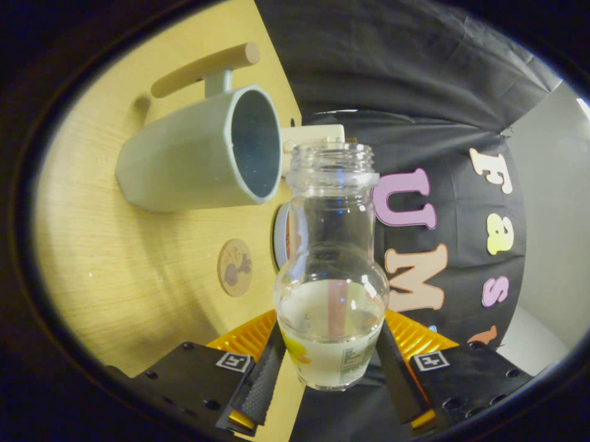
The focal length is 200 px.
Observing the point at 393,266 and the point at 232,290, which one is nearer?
the point at 232,290

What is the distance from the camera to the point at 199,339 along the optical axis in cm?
19.5

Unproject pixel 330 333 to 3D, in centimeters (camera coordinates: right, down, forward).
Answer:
(1.4, 6.3, 8.2)

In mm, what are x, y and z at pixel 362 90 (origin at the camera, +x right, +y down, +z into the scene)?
(259, -686, 687)

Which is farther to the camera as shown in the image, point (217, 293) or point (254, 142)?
point (217, 293)

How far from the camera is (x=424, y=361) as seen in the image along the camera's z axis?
51 millimetres

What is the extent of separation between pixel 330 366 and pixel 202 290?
20.6 centimetres

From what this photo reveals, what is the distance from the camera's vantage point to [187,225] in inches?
9.01

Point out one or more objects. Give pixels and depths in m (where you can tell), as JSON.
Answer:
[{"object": "light wooden table", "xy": [122, 270]}, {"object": "glass bottle", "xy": [331, 270]}, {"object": "plain white wall", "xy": [565, 233]}, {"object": "black cloth", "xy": [405, 67]}, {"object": "grey cup", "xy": [196, 153]}, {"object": "round coaster", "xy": [235, 267], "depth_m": 0.316}]

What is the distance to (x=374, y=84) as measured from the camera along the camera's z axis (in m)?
0.631

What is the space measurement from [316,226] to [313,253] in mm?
15

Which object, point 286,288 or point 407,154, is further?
point 407,154

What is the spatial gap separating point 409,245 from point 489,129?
112.7 centimetres

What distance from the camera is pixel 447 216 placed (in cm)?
75.6

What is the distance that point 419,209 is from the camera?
791 mm

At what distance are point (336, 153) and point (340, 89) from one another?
35.47 inches

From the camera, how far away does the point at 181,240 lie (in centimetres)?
21.6

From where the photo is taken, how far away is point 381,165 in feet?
2.819
